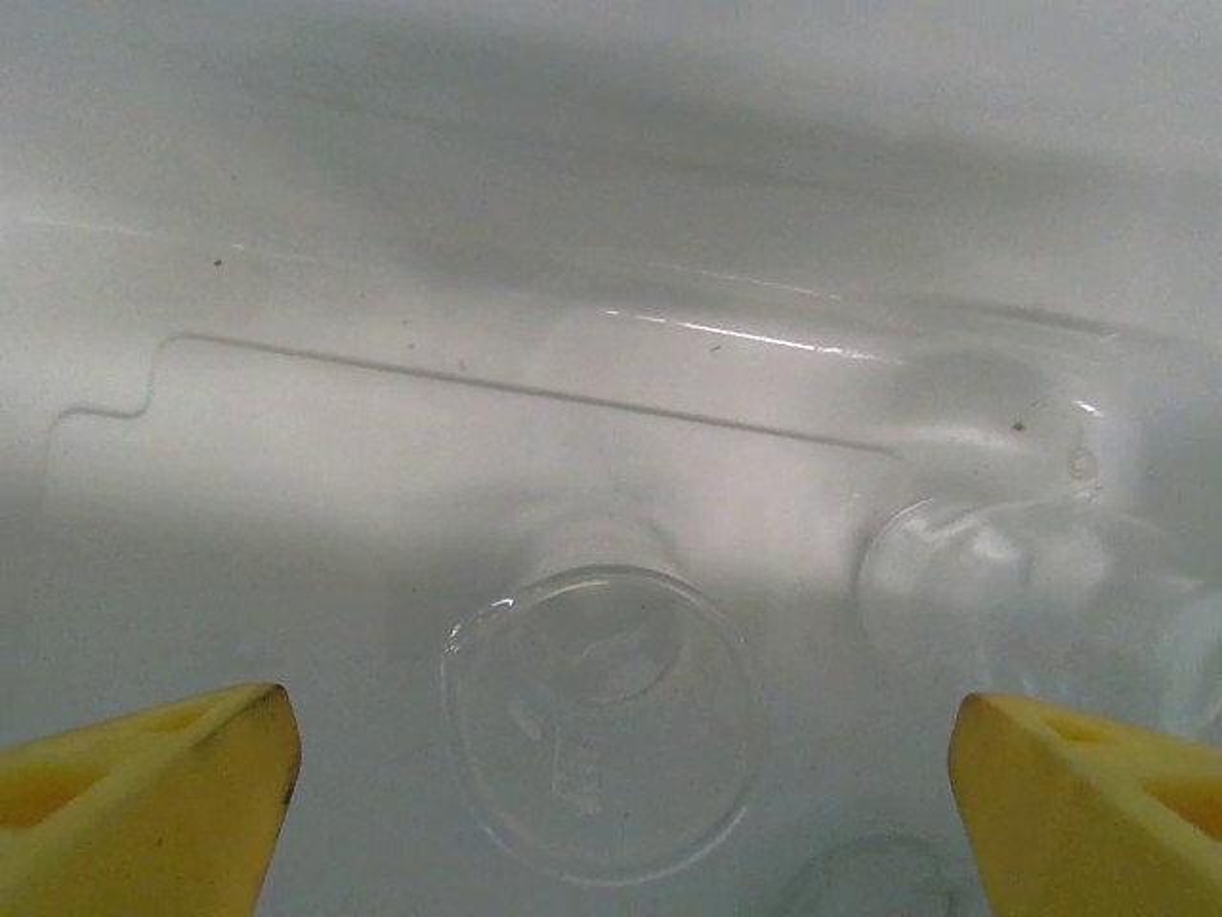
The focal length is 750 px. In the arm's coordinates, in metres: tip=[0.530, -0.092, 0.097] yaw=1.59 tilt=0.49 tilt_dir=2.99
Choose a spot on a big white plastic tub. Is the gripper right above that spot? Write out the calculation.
Big white plastic tub: pixel (375, 285)
Where the gripper would land: (593, 610)
Gap right in the picture ≈ -0.050 m
Gap up in the picture ≈ 0.073 m
Picture right, in the arm's axes = (cos(yaw), sin(yaw)) = (cos(1.59), sin(1.59)) = (-0.019, 1.000)
Picture up, in the arm's axes = (-sin(yaw), cos(yaw)) = (-1.000, -0.019)
Move = gap right × picture right + gap up × picture up = -0.050 × (-0.019, 1.000) + 0.073 × (-1.000, -0.019) = (-0.072, -0.051) m
Goal = tip + move = (0.530, -0.092) + (-0.072, -0.051) = (0.458, -0.143) m
Length of the move = √((-0.072)² + (-0.051)²) = 0.088 m
Lined up (within 0.02 m)? 0.088 ≥ 0.02, so no
